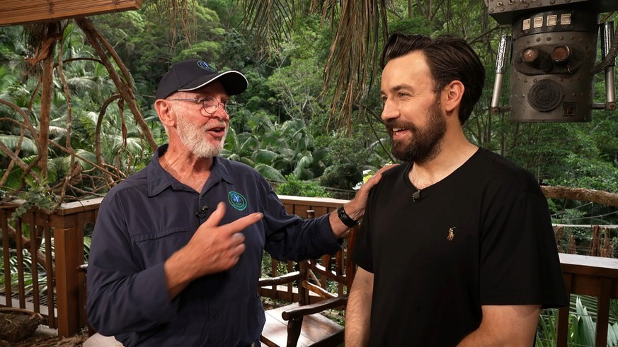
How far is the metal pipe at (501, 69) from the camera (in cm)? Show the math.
Endpoints: (503, 35), (499, 112)
True size ≈ 34.4 cm
Apparent size = sqrt((503 - 499)^2 + (112 - 35)^2) = 77 px
Focal length ≈ 470 px
Depth = focal length * true size / apparent size = 470 * 34.4 / 77 = 210.0 cm
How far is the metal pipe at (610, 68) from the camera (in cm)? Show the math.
Endpoints: (607, 21), (614, 109)
True size ≈ 35.6 cm
Apparent size = sqrt((614 - 607)^2 + (109 - 21)^2) = 88 px
Depth = focal length * true size / apparent size = 470 * 35.6 / 88 = 190.1 cm
